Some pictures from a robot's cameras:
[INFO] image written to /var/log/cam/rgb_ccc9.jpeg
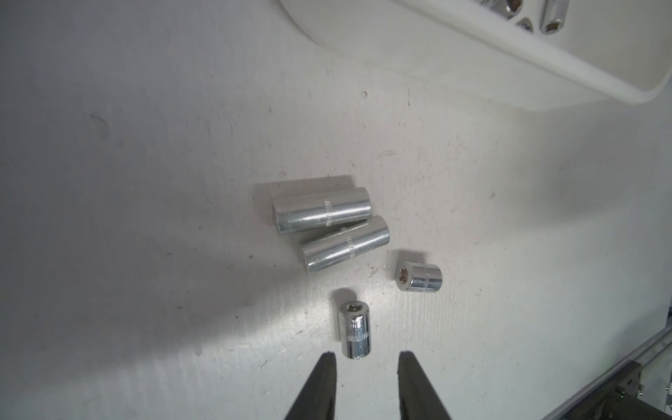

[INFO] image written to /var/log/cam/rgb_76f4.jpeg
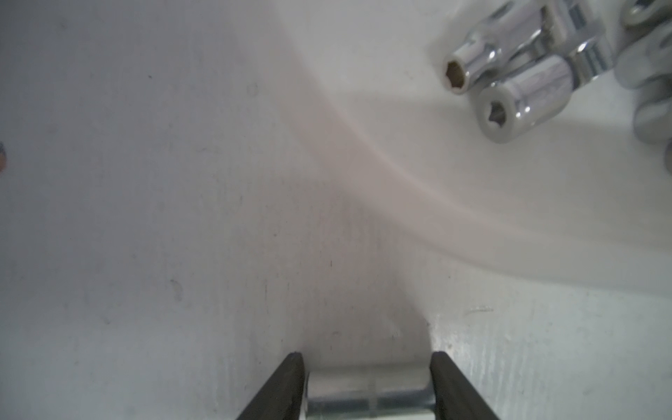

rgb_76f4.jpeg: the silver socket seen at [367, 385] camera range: 8.7 centimeters
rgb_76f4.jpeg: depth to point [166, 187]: 9.0 centimeters
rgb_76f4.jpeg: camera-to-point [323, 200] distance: 9.2 centimeters
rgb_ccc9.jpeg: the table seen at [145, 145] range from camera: 9.2 centimeters
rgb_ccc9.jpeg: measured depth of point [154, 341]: 10.2 centimeters
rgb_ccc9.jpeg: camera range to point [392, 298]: 15.5 centimeters
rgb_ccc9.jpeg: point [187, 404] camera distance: 11.1 centimeters
